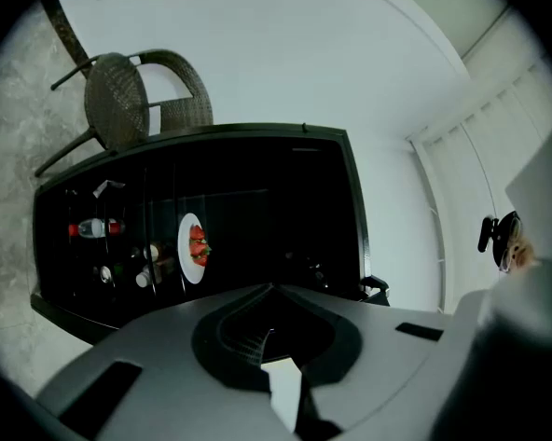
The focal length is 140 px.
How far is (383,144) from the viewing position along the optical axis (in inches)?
45.07

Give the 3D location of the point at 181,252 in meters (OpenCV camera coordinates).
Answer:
(-0.178, 0.061, 0.231)

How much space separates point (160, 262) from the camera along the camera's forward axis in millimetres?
372

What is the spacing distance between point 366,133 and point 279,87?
935 mm

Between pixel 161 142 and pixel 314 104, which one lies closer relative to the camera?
pixel 161 142

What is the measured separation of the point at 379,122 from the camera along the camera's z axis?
0.97 metres

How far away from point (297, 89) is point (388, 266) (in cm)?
145.4

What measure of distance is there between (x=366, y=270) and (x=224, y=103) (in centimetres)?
102.1

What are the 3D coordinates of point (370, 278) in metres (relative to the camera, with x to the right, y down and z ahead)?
(0.204, 0.125, 0.262)

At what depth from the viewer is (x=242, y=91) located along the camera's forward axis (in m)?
0.62

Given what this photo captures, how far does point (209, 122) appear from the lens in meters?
0.59

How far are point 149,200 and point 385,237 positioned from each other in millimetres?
1520

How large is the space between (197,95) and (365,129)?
4.459 feet

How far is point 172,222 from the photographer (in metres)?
0.45

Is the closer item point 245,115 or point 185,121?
point 185,121

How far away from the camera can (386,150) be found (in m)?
1.14

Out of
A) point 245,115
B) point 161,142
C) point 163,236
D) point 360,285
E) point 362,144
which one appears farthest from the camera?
point 362,144

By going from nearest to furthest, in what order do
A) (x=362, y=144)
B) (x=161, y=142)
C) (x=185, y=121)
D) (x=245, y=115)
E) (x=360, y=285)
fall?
(x=161, y=142) → (x=360, y=285) → (x=185, y=121) → (x=245, y=115) → (x=362, y=144)

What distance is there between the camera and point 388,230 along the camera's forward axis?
102.1cm

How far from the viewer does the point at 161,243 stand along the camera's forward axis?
0.40 m

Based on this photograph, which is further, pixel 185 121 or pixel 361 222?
pixel 185 121

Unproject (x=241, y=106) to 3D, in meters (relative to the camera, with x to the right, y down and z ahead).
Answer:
(-0.200, -0.689, 0.693)

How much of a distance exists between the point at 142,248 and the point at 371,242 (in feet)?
4.39
